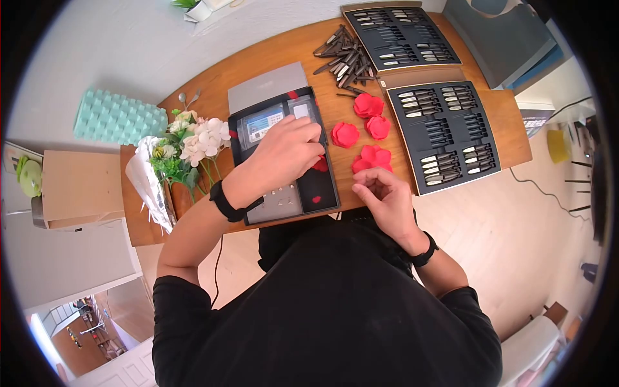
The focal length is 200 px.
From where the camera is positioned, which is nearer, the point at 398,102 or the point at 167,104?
the point at 398,102

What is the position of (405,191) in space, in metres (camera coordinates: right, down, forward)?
(0.158, -0.005, 0.283)

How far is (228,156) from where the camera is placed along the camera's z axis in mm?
431

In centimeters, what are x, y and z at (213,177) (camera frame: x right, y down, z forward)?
(-22.6, -4.2, 45.6)

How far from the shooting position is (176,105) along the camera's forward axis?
1.569ft

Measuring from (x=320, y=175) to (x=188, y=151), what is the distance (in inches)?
11.29

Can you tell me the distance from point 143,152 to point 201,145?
0.235 metres

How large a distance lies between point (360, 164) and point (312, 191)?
11.2cm

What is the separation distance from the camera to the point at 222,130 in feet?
1.289

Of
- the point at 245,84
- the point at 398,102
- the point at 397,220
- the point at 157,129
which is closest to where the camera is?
the point at 397,220

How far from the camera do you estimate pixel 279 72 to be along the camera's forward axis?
1.231ft

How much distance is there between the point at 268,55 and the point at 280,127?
28.7cm

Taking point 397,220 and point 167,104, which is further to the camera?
point 167,104

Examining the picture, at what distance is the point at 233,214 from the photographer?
0.299 metres

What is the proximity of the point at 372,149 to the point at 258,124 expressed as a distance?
0.252m

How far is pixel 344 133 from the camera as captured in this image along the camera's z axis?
1.219 ft

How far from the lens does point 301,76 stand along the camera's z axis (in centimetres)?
36.3

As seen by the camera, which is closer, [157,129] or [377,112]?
[377,112]

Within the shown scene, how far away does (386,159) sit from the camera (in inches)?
14.25

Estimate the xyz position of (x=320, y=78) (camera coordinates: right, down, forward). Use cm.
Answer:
(3.5, -25.9, 38.7)

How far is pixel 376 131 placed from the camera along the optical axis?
0.349 metres

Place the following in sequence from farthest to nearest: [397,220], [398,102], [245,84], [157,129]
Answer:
[157,129] → [245,84] → [398,102] → [397,220]

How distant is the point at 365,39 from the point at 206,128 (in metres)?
0.412
